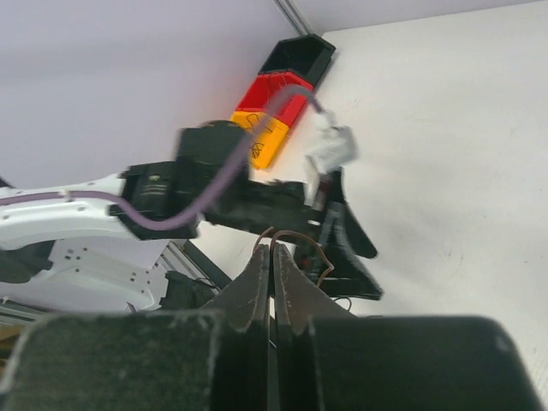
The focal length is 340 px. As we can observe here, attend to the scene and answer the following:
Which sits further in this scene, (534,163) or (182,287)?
(182,287)

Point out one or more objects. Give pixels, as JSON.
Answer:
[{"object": "brown cable", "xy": [301, 235]}]

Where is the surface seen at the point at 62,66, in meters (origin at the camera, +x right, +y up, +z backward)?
(-0.439, 0.297, -0.684)

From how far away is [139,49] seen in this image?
0.757m

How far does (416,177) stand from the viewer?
55.0 cm

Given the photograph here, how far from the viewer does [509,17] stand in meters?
0.587

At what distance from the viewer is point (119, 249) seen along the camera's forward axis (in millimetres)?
880

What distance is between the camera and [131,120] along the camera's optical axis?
0.795 meters

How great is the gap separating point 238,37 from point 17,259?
737 mm

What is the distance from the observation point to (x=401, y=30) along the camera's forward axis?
0.752m

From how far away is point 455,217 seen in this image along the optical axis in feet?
1.579

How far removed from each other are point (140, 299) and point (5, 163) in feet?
1.406

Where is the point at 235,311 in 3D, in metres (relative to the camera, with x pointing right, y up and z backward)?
(-0.009, -0.023, -0.076)

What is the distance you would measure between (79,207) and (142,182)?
0.250 ft

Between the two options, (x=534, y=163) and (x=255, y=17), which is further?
(x=255, y=17)

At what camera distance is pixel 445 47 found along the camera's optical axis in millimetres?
646

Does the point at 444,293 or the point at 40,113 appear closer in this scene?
the point at 444,293

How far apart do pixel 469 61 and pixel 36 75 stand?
833mm
